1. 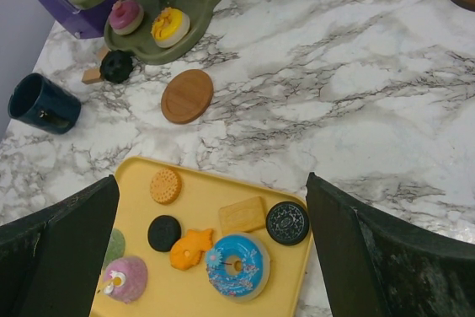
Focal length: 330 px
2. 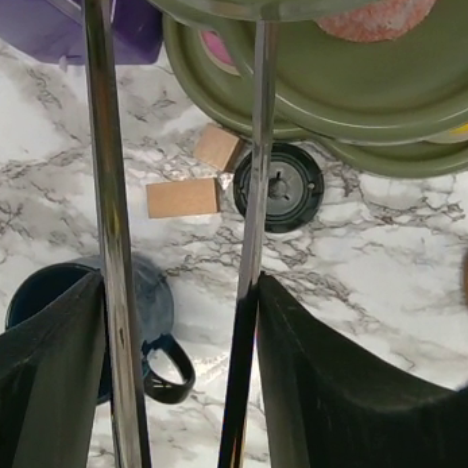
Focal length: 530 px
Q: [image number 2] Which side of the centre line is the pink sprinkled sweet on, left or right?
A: right
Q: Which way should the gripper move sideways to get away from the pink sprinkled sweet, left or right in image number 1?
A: right
